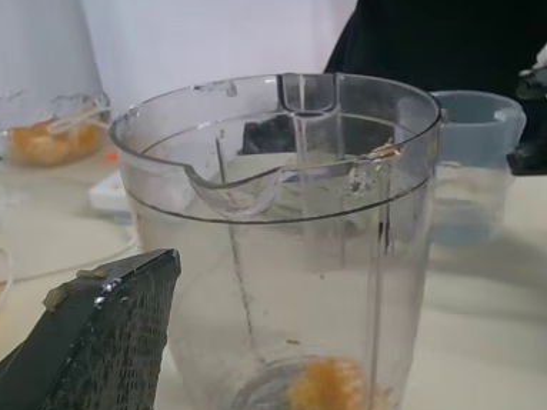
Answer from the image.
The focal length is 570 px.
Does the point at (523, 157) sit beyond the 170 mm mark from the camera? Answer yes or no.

yes

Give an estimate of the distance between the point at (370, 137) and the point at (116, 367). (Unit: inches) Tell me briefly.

Measured in 3D, the distance from the point at (370, 137) to the point at (116, 367) is 8.3 in.

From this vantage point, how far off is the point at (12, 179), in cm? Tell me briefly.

The camera is separated from the point at (12, 179) by 67.7 cm.

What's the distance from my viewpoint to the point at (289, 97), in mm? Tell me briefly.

The z-distance from the camera to the point at (289, 97) is 276 mm.

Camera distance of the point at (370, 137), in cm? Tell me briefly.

The distance from the camera to the point at (370, 137) is 26.5 cm.

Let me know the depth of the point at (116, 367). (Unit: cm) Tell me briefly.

The point at (116, 367) sits 7.2 cm from the camera.

